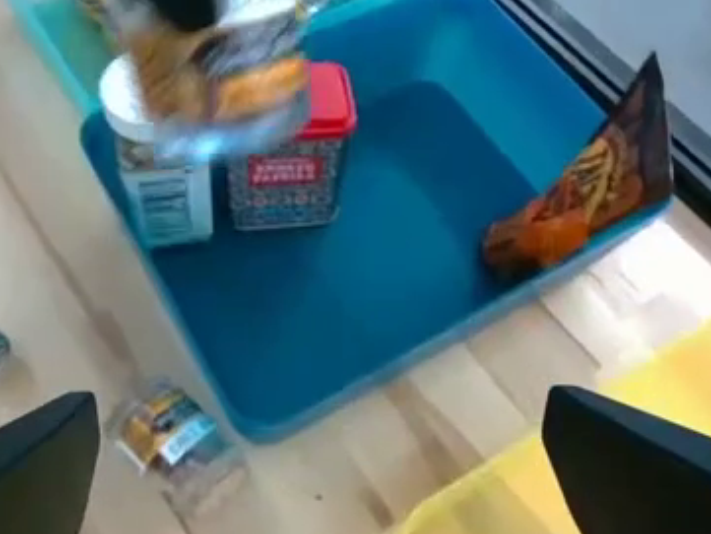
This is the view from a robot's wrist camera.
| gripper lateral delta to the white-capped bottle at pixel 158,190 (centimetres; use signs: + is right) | -6.8 |
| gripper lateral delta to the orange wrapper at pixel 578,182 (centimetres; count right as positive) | 13.7 |
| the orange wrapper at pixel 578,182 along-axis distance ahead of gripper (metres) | 0.221 |
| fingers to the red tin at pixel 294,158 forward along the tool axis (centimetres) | 23.3 |
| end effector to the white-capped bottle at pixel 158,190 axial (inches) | 8.5 |
